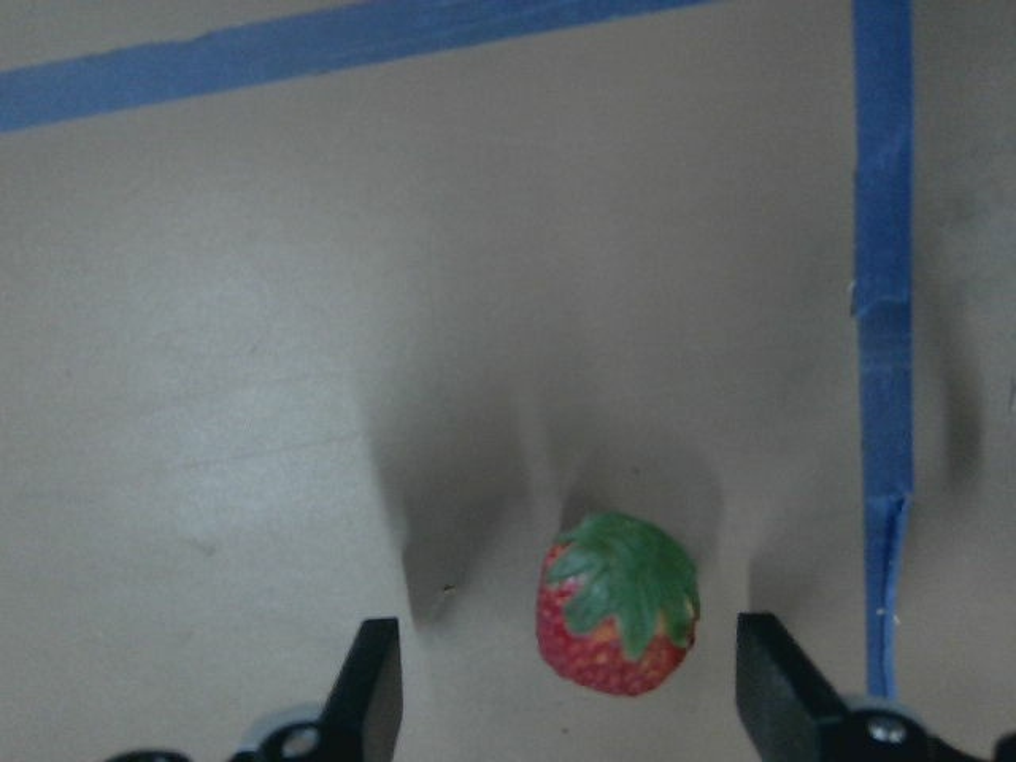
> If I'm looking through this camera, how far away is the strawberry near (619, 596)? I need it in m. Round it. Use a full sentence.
Looking through the camera, the strawberry near (619, 596) is about 0.13 m away.
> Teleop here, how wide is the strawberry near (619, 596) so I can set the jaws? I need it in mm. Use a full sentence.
Width-wise, the strawberry near (619, 596) comes in at 29 mm.
